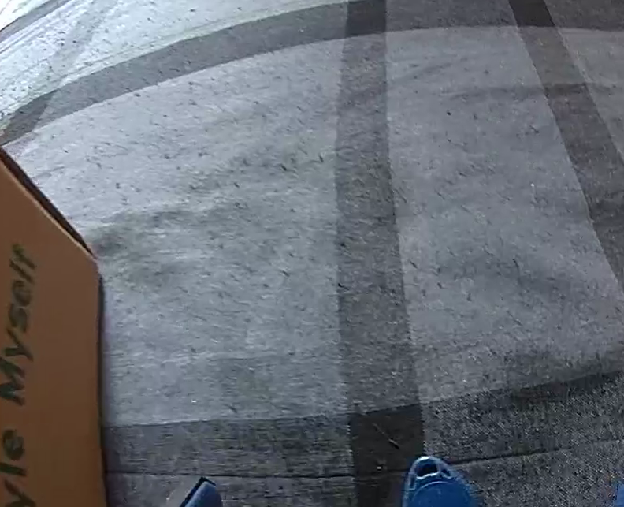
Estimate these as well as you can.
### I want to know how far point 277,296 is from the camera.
21 centimeters

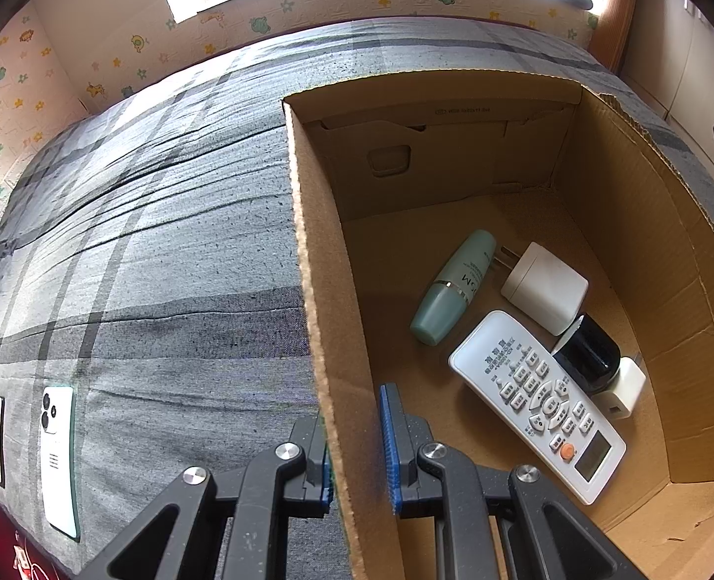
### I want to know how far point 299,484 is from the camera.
7 centimeters

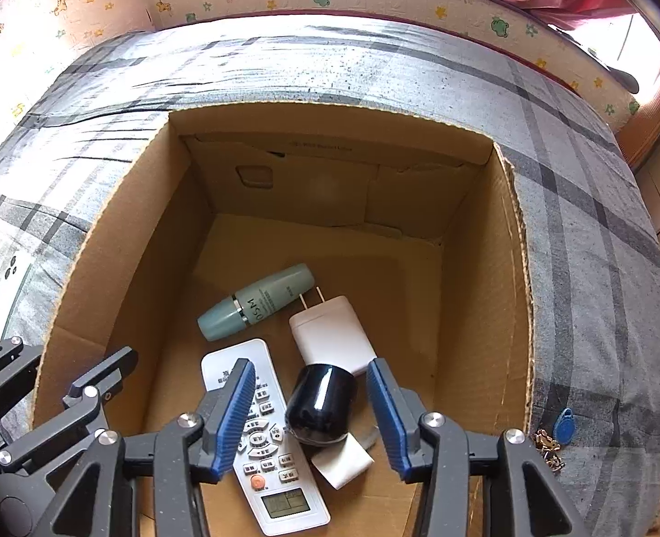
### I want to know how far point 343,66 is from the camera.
41 centimeters

